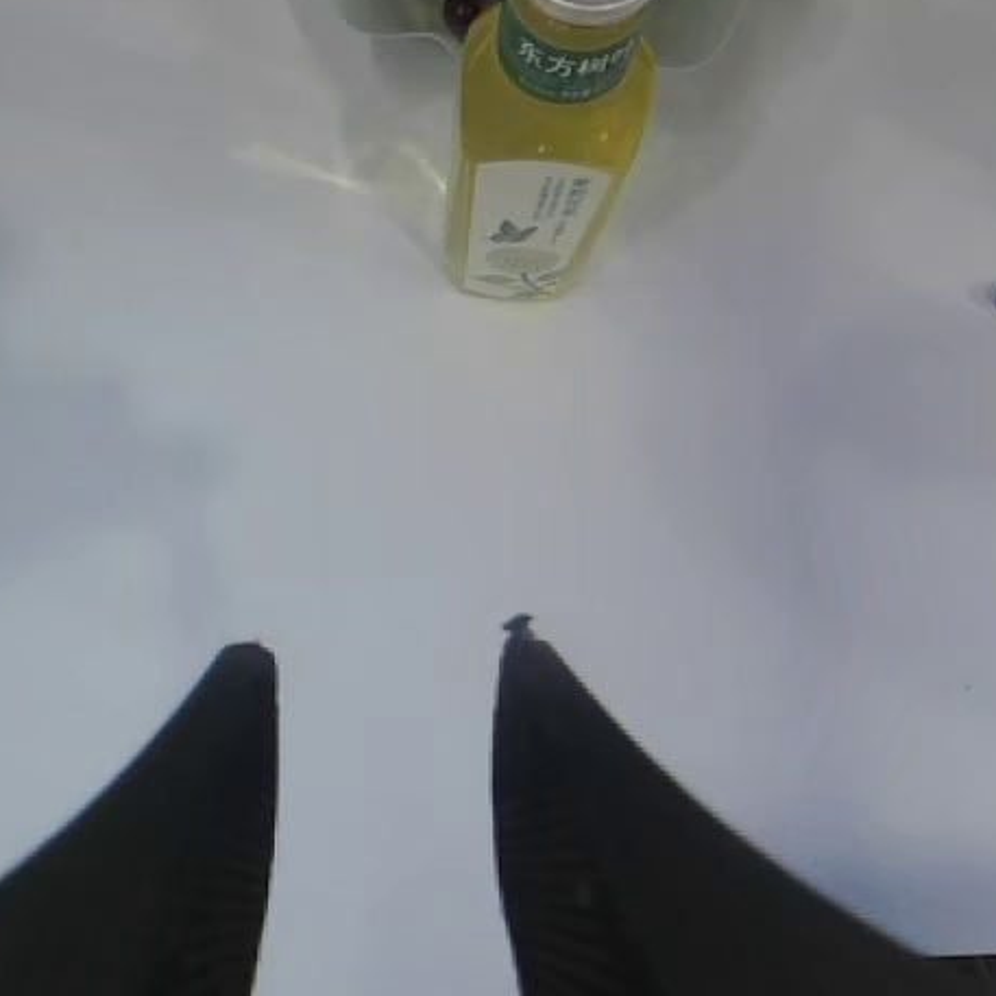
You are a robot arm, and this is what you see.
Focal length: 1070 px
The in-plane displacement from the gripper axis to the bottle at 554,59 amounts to 0.05 meters right and 0.06 meters up.
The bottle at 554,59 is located 0.24 meters from the end effector's fingertips.
